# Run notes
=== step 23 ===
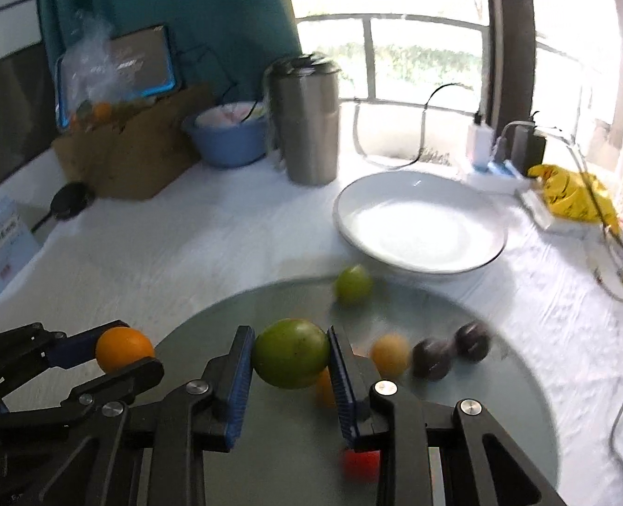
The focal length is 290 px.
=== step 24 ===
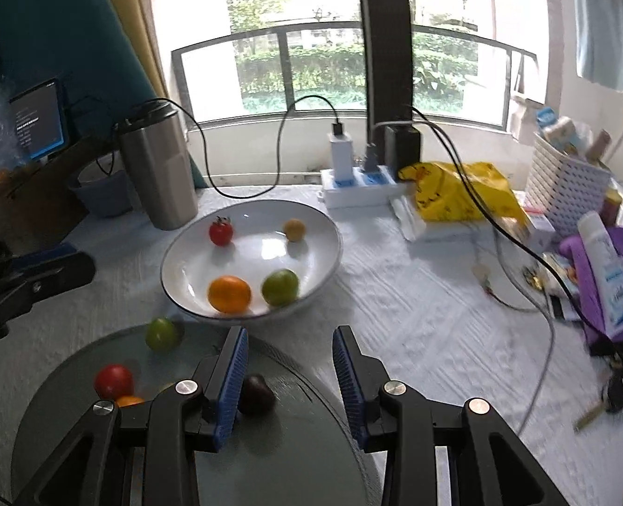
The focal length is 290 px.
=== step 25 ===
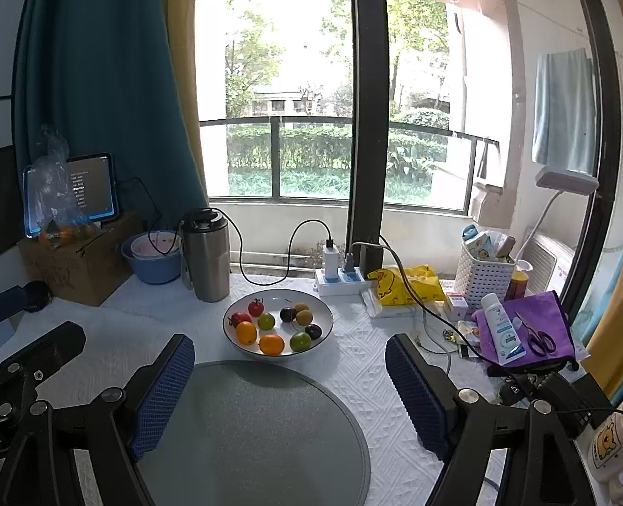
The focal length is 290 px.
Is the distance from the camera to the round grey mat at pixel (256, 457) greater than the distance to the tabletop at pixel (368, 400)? No.
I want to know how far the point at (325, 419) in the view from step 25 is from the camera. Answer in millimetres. 307 millimeters.
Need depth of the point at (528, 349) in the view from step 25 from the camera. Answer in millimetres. 345 millimeters.
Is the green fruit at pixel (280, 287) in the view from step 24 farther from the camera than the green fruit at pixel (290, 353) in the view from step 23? Yes.
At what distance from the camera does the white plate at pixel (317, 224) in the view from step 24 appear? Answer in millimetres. 303 millimeters.
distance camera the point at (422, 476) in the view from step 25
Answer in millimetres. 225 millimeters.
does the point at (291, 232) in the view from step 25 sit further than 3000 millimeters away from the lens No.
